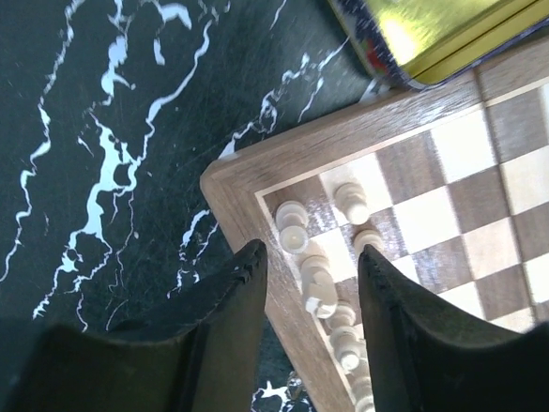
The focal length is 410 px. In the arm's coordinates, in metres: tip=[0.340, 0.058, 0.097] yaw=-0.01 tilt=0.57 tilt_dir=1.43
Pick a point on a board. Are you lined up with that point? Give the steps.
Board: at (495, 168)
Spot straight below the gripper: (303, 205)
Offset right in the image ≈ 0.099 m
Offset up in the image ≈ 0.016 m
Image right, in the arm's axes = (cos(yaw), sin(yaw)) = (cos(-0.01), sin(-0.01)) = (1.000, -0.010)
Image up, in the arm's axes = (-sin(yaw), cos(yaw)) = (0.010, 1.000)
Move = offset right × image right + offset up × image up = 0.099 × (1.000, -0.010) + 0.016 × (0.010, 1.000) = (0.099, 0.015) m
Target = tip + move = (0.340, 0.058) + (0.099, 0.015) = (0.439, 0.073) m
Length of the move = √(0.099² + 0.015²) = 0.100 m
Lined up (within 0.02 m)? 0.100 ≥ 0.02, so no
